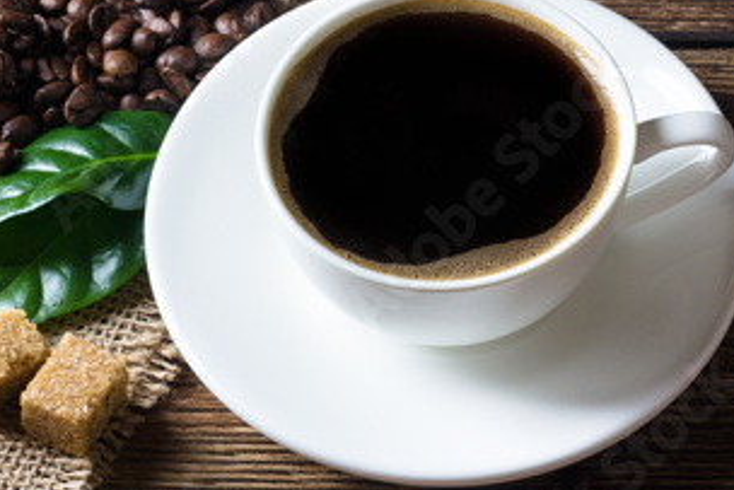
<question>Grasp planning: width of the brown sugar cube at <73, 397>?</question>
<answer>1.9 cm.</answer>
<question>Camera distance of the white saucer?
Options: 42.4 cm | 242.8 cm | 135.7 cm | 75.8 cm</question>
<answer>42.4 cm</answer>
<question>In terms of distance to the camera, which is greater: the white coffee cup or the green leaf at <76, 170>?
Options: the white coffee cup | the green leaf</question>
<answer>the green leaf</answer>
